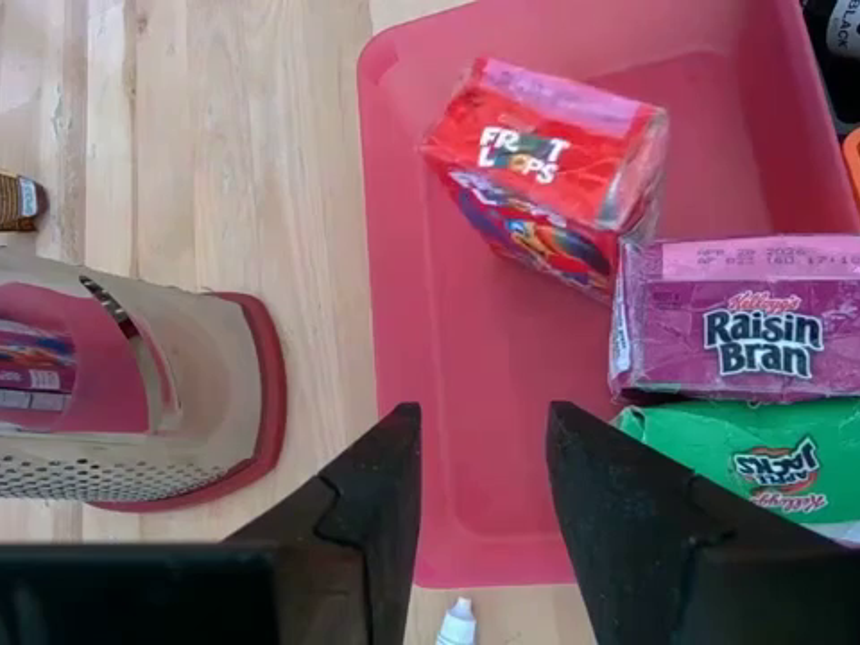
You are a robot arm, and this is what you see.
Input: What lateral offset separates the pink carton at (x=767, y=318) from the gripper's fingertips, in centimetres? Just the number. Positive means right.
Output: +8
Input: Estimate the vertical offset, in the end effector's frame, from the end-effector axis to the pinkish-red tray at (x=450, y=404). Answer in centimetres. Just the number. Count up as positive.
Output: -9
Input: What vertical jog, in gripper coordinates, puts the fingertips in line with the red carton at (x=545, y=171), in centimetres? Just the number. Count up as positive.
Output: +4
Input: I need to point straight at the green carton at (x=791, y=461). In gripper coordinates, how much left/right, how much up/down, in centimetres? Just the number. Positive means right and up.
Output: [+8, -3]
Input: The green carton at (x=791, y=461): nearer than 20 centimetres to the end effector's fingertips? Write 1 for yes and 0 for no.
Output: 1
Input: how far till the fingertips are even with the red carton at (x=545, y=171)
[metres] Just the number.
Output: 0.10
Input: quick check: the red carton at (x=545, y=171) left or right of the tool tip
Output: right
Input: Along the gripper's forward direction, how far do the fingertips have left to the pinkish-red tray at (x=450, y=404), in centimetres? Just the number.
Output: 17
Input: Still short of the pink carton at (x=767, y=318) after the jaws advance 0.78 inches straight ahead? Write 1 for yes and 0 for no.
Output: 1
